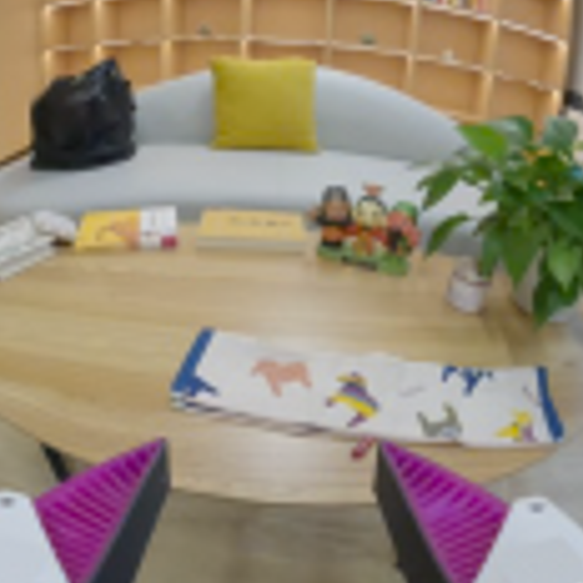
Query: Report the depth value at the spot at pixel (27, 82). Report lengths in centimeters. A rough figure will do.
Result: 248cm.
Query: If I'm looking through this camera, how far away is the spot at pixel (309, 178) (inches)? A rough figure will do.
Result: 53in.
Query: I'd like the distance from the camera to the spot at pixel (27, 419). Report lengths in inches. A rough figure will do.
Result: 17in.
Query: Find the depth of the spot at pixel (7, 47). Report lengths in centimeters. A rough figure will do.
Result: 215cm.
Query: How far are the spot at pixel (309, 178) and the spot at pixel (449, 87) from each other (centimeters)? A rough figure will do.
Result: 216cm.
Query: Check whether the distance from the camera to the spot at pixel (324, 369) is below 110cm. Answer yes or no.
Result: Yes.
